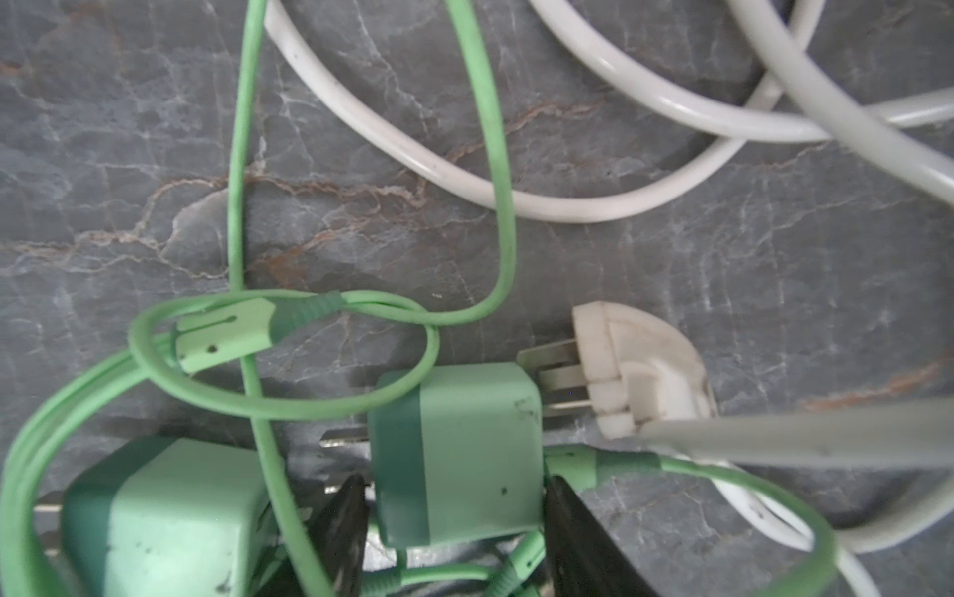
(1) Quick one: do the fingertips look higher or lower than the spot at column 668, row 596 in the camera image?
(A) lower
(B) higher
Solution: B
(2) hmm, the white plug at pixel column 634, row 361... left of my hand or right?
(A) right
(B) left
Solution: A
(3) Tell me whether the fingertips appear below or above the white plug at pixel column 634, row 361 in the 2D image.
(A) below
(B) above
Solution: A
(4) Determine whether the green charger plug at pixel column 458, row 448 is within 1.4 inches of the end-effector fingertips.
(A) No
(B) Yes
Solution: B
